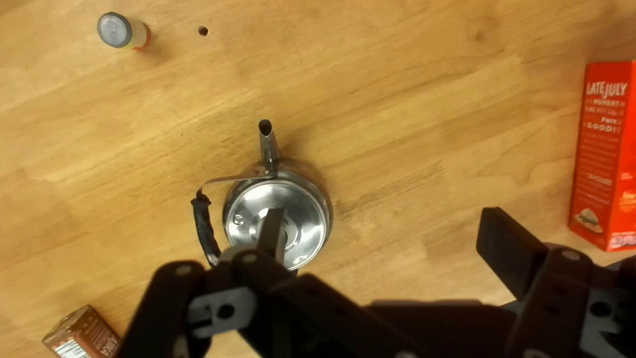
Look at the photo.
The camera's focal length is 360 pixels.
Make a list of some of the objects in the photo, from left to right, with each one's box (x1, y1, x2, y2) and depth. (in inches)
- brown box: [42, 305, 120, 358], 16.6 in
- silver metal kettle: [192, 120, 332, 270], 13.2 in
- red cracker box: [569, 62, 636, 251], 15.4 in

